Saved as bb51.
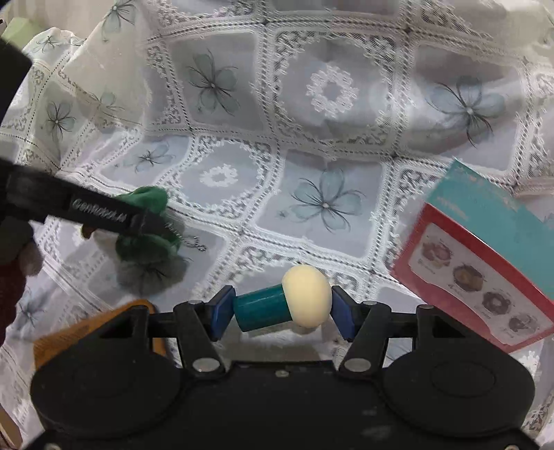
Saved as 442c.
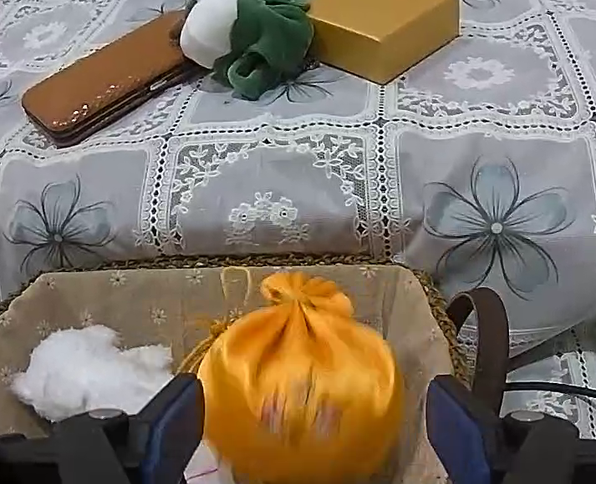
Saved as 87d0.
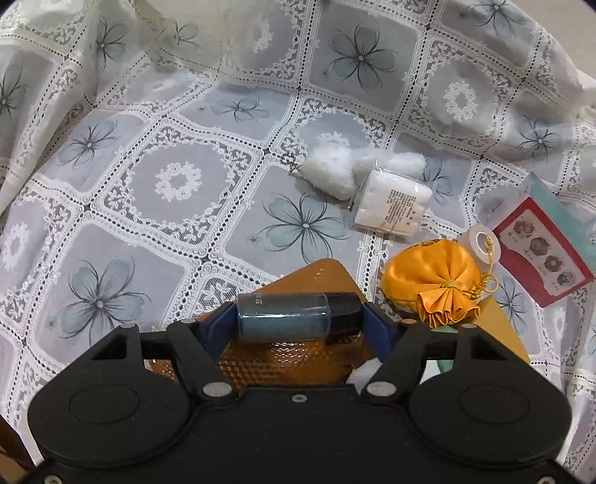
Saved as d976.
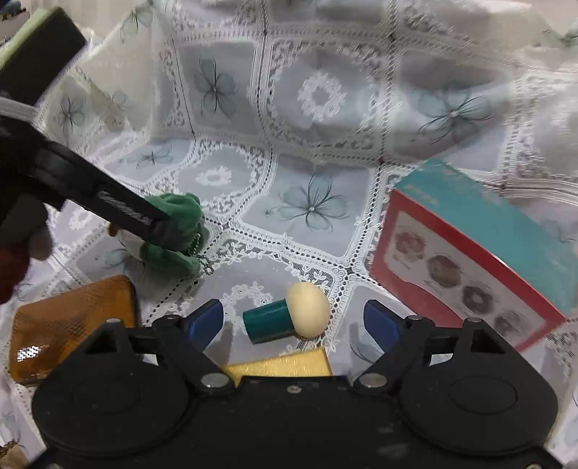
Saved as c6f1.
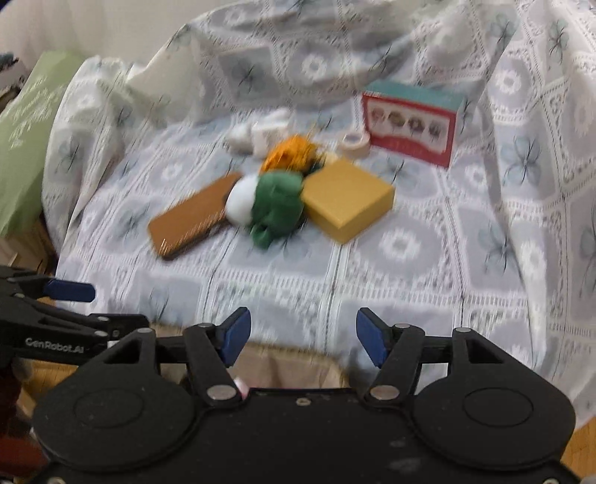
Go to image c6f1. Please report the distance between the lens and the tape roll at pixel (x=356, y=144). 14.8 inches
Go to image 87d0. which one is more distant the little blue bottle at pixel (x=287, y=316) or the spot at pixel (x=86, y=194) the spot at pixel (x=86, y=194)
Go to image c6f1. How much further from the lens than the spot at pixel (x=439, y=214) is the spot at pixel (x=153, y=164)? 6.3 inches
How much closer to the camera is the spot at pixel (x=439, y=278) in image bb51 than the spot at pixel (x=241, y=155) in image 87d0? 3.8 inches
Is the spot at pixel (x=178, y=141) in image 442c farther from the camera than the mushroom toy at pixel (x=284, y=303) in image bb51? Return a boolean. true
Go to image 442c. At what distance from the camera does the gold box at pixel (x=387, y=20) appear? 14.7 inches
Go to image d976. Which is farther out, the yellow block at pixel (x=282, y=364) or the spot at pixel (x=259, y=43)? the spot at pixel (x=259, y=43)
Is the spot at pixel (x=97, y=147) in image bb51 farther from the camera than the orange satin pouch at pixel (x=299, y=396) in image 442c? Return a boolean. true
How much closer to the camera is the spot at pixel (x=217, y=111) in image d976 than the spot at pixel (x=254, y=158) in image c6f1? 5.8 inches
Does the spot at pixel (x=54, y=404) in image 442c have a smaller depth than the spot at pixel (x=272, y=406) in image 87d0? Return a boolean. false
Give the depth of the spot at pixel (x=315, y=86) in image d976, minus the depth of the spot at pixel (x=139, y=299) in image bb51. 1.2 inches
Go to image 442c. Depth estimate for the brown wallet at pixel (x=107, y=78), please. 15.7 inches
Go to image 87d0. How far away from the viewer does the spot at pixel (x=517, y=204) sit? 8.9 inches
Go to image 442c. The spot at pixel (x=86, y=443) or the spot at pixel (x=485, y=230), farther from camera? the spot at pixel (x=485, y=230)
